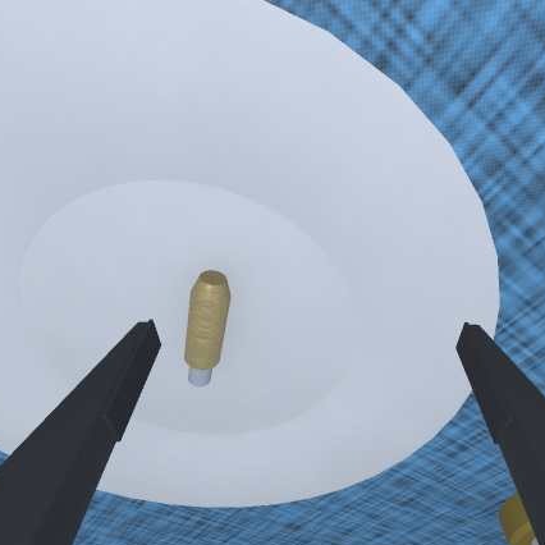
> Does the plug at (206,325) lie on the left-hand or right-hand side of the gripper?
Left
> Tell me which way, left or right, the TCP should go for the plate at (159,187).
Left
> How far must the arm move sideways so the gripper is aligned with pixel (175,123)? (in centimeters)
Left by 3.5 centimeters
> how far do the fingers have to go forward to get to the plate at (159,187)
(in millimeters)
44 millimeters
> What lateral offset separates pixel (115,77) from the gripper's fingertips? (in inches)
Left by 1.8 inches
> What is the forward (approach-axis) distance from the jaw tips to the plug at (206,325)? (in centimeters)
2.8 centimeters
